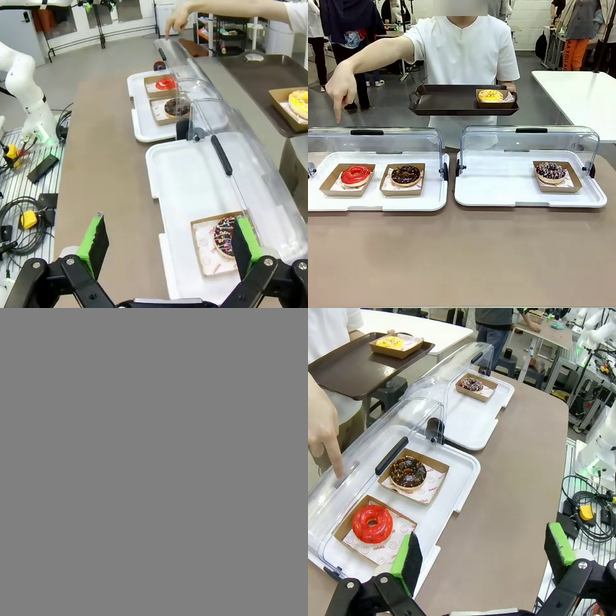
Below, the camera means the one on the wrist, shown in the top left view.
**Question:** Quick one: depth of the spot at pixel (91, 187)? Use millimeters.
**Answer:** Roughly 635 millimeters from the viewpoint.

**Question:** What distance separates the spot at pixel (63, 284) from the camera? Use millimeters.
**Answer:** 91 millimeters or so.

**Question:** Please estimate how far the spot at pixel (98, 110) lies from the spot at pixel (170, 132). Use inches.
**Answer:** roughly 12.9 inches

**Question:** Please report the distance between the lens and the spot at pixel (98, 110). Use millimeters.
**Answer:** The depth is 888 millimeters.

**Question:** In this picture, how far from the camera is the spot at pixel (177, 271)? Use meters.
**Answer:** Roughly 0.438 meters from the viewpoint.

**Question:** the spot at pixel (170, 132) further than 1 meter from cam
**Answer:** no

